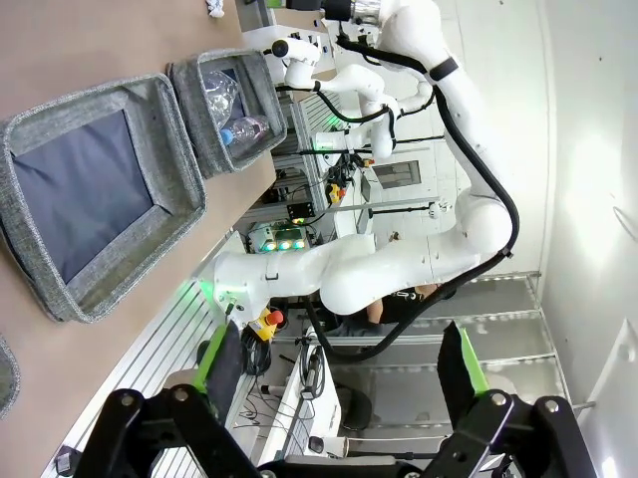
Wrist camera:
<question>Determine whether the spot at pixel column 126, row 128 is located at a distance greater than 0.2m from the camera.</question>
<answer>yes</answer>
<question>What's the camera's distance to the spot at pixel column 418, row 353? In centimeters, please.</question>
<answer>about 322cm</answer>
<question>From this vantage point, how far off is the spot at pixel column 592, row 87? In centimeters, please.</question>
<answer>about 192cm</answer>
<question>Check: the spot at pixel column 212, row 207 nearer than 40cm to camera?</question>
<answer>no</answer>
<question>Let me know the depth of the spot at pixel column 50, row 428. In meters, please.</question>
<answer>about 0.29m</answer>
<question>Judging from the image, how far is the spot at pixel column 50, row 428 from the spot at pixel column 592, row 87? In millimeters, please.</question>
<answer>about 3088mm</answer>
